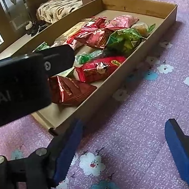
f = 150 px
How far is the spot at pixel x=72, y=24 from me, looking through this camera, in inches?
I'd say 12.6in.
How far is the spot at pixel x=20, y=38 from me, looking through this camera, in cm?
Its depth is about 265.4cm.
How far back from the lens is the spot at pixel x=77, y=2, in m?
I'd say 1.720m.
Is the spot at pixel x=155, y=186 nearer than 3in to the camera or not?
no
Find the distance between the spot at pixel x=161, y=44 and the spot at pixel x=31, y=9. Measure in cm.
That's roughly 312.3cm.
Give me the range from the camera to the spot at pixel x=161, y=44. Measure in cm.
Approximately 21.6cm.
